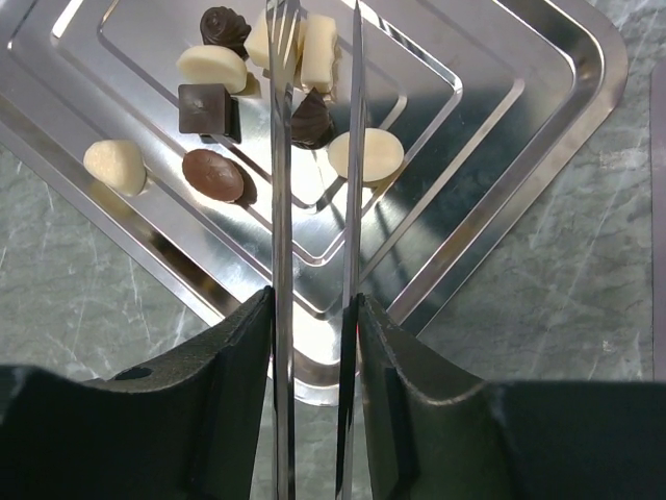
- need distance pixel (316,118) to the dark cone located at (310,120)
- roughly 0.4 centimeters
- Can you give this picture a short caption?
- Gripper reaching over small brown and cream pieces
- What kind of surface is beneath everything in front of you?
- A grey, streaked, stone-like surface
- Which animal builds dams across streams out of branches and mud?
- The beaver
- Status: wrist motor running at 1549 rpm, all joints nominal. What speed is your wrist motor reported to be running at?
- My wrist motor is reported to be running at 1549 rpm.
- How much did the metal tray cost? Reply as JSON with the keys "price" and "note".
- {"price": null, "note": "can't tell the price from the photo"}
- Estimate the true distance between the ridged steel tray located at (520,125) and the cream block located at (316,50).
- roughly 11.7 centimeters
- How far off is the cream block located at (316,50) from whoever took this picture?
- roughly 21.1 centimeters
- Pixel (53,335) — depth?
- roughly 26.1 centimeters
